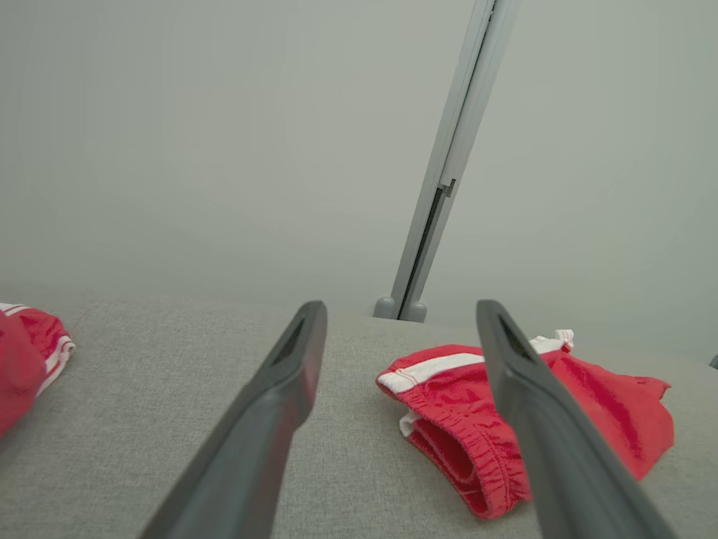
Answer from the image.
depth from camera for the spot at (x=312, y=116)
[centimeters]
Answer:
62 centimeters.
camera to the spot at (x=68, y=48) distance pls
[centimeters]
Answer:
56 centimeters.
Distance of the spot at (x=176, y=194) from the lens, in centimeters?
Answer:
65 centimeters.
